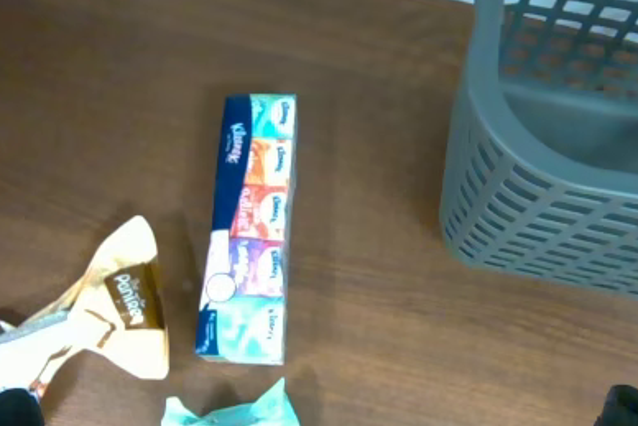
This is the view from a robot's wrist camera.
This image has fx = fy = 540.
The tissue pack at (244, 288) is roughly 69 mm across.
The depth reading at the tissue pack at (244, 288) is 470 mm.
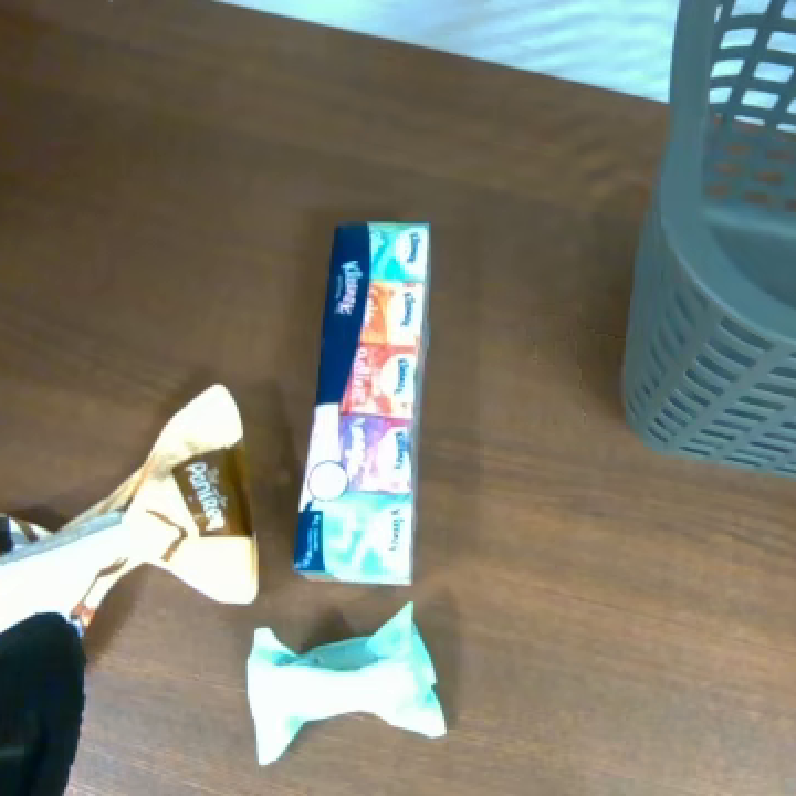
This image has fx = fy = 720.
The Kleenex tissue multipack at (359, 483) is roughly 70 mm across.
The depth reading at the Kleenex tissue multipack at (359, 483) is 470 mm.
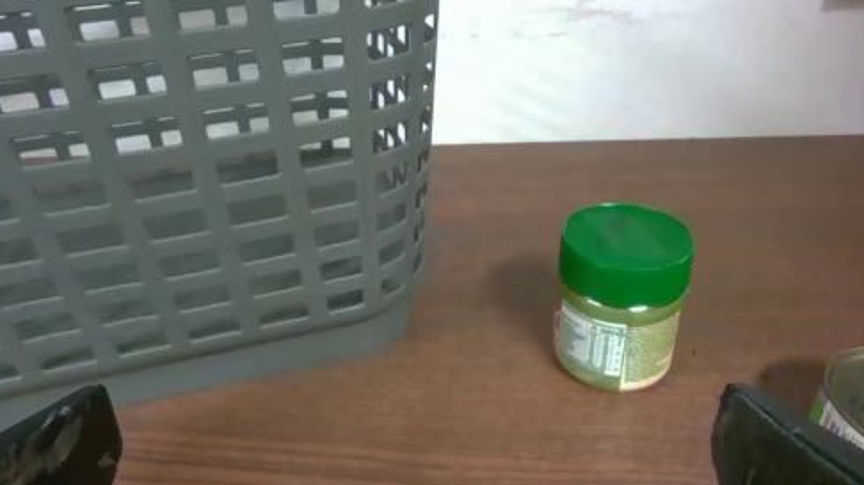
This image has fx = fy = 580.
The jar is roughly 59 mm across.
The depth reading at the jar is 294 mm.
